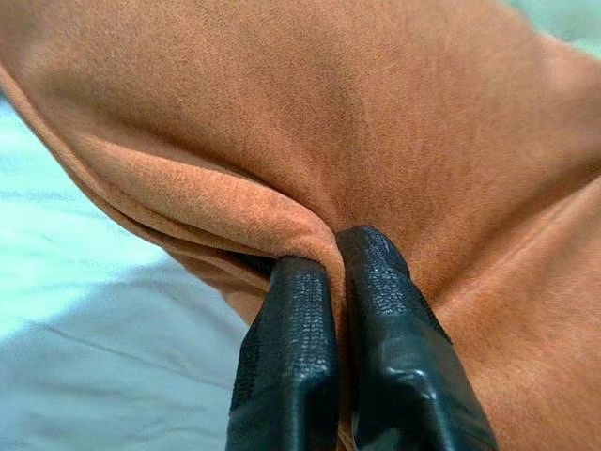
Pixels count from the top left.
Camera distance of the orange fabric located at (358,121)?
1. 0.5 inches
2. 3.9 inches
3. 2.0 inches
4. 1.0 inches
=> 2. 3.9 inches
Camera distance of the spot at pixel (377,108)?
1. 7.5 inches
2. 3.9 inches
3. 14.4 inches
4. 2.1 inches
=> 2. 3.9 inches
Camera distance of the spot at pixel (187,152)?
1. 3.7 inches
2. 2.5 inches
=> 1. 3.7 inches
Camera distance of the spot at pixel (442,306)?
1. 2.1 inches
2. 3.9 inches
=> 2. 3.9 inches
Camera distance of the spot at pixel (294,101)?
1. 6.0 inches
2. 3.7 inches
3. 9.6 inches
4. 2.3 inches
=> 2. 3.7 inches
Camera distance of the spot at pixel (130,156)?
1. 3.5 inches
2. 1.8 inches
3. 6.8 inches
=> 1. 3.5 inches
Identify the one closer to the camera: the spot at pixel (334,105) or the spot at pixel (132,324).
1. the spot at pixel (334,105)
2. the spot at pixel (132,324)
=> 1. the spot at pixel (334,105)
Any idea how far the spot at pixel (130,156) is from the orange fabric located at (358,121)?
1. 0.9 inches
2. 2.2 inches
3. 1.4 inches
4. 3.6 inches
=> 2. 2.2 inches
